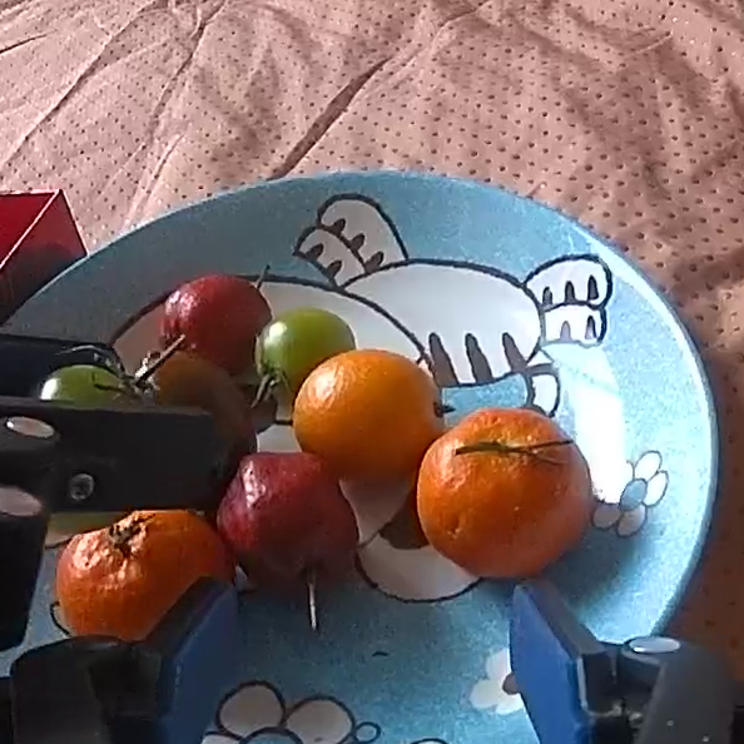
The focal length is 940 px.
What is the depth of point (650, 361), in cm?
22.3
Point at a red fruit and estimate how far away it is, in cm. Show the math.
Position in the image: (219, 317)
Edges: (169, 296), (257, 335)
Size in pixels = sqrt((257 - 169)^2 + (335 - 296)^2) = 96 px
Real size: about 2.7 cm
Distance from the camera = focal length * real size / size in pixels = 940 * 2.7 / 96 = 26.4 cm
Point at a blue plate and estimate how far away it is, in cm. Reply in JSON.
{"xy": [365, 724], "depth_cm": 18.9}
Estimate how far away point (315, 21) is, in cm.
41.5
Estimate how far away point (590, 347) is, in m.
0.242
